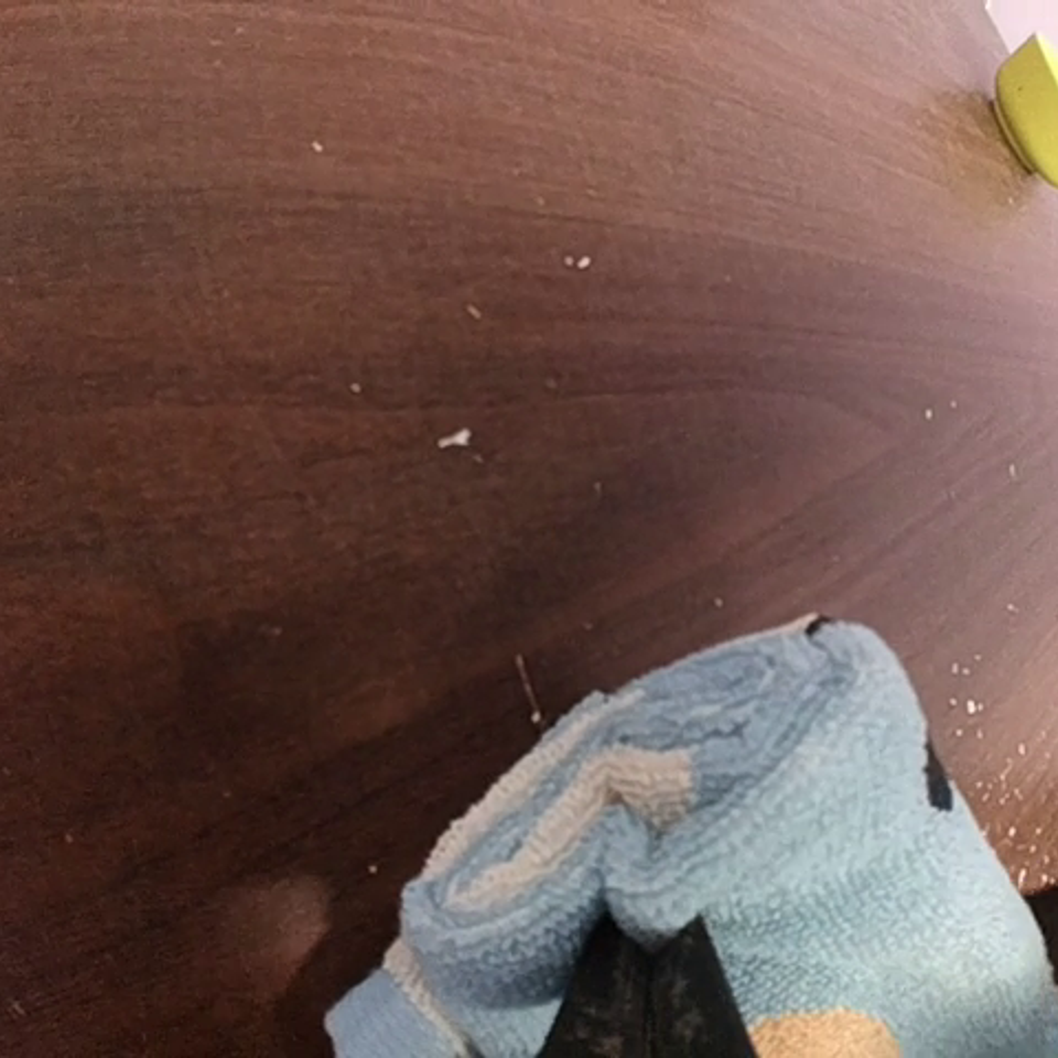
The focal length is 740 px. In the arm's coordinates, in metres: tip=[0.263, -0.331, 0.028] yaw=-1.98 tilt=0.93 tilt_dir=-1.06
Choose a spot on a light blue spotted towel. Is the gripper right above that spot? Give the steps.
Light blue spotted towel: pixel (761, 792)
Spot straight below the gripper: (648, 934)
Offset right in the image ≈ -0.005 m (as if seen from straight overhead; perspective puts the point's pixel right of the landing spot)
Offset up in the image ≈ 0.021 m
Image right, in the arm's axes = (cos(yaw), sin(yaw)) = (cos(-1.98), sin(-1.98)) = (-0.398, -0.917)
Image up, in the arm's axes = (-sin(yaw), cos(yaw)) = (0.917, -0.398)
Move = offset right × image right + offset up × image up = -0.005 × (-0.398, -0.917) + 0.021 × (0.917, -0.398) = (0.021, -0.004) m
Target = tip + move = (0.263, -0.331) + (0.021, -0.004) = (0.284, -0.335) m
Distance to move = √(0.021² + (-0.004)²) = 0.021 m
Lined up (within 0.02 m)? 0.021 ≥ 0.02, so no
